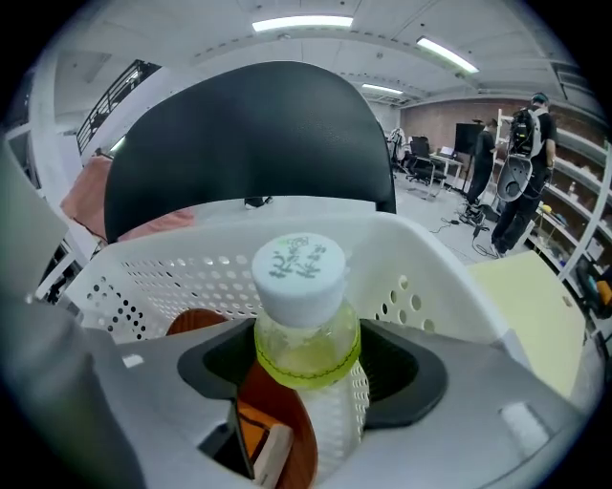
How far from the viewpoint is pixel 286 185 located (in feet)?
0.452

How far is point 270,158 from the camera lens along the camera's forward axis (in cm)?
12.9

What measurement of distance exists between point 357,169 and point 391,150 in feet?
12.230

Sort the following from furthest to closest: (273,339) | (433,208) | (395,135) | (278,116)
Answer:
(395,135) → (433,208) → (278,116) → (273,339)

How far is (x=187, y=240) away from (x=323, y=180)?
13.4cm

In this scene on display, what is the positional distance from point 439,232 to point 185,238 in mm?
1783

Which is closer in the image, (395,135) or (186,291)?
(186,291)

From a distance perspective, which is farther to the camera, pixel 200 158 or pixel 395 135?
pixel 395 135

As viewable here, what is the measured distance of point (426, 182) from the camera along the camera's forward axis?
2779 millimetres

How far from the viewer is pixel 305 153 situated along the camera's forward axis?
4.96 inches

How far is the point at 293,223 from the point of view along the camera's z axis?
94 millimetres

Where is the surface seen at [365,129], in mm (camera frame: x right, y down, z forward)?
(60, -121, 115)

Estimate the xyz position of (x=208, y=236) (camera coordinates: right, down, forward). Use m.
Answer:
(-0.075, -0.010, 0.099)

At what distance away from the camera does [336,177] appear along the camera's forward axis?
13.0 cm

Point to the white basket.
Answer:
[143, 271]

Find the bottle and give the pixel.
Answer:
[304, 321]

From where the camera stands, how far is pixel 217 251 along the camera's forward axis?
106 mm

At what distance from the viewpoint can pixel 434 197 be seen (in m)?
2.007

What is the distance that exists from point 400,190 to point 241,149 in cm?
288.5
